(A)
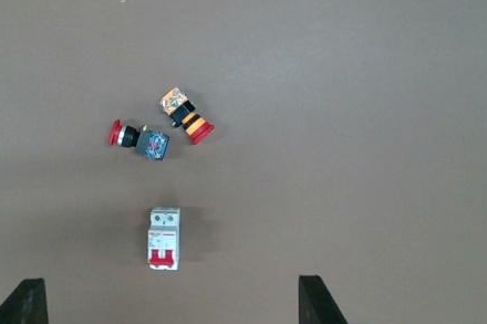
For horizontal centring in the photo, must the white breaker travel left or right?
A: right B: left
A
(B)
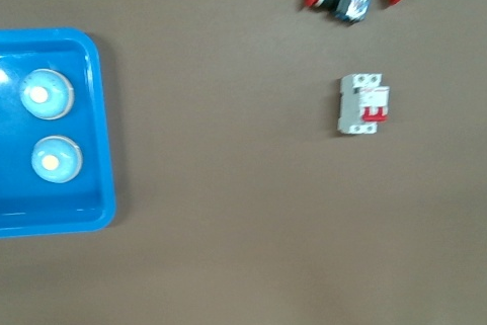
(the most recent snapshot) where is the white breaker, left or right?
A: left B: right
B
